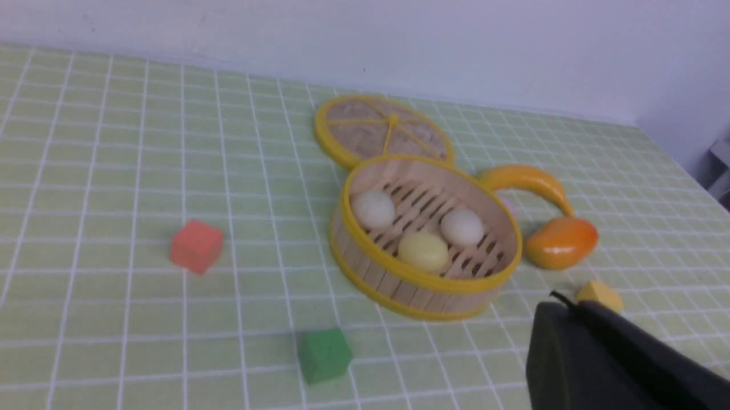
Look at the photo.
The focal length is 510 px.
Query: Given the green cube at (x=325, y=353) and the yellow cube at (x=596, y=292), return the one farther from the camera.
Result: the yellow cube
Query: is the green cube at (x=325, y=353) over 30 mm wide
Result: yep
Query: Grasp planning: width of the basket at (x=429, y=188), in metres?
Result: around 0.198 m
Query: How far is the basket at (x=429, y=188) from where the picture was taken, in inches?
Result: around 26.8 in
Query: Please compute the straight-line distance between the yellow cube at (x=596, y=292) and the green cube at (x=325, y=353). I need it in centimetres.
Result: around 36.2 cm
